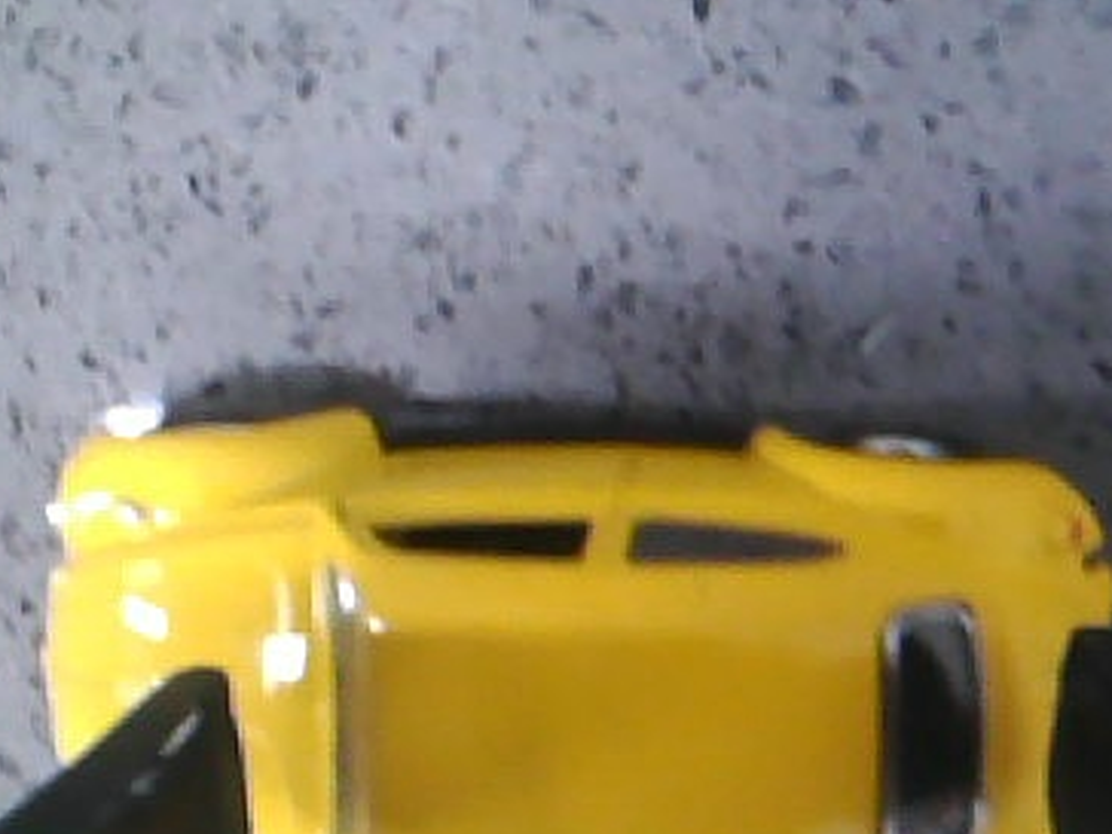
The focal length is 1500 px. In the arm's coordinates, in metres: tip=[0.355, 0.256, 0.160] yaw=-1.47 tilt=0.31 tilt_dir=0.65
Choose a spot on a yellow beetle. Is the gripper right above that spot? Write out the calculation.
Yellow beetle: pixel (621, 707)
Where the gripper would land: (684, 739)
Offset right in the picture ≈ -0.005 m
Offset up in the picture ≈ 0.002 m
Picture right, in the arm's axes = (cos(yaw), sin(yaw)) = (cos(-1.47), sin(-1.47)) = (0.101, -0.995)
Picture up, in the arm's axes = (-sin(yaw), cos(yaw)) = (0.995, 0.101)
Move = offset right × picture right + offset up × picture up = -0.005 × (0.101, -0.995) + 0.002 × (0.995, 0.101) = (0.001, 0.005) m
Goal = tip + move = (0.355, 0.256) + (0.001, 0.005) = (0.356, 0.261) m
Distance to move = √(0.001² + 0.005²) = 0.005 m
Lined up (within 0.02 m)? 0.005 < 0.02, so yes
